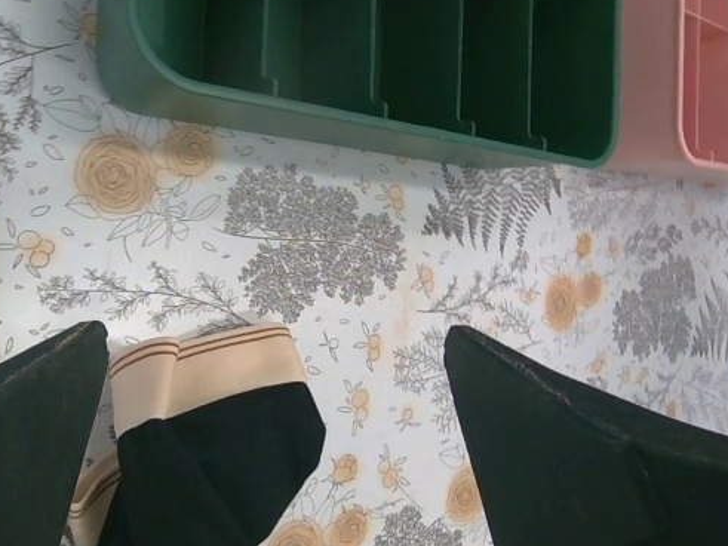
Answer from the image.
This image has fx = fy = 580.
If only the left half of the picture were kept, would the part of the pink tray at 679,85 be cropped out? yes
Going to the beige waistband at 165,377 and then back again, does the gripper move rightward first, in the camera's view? no
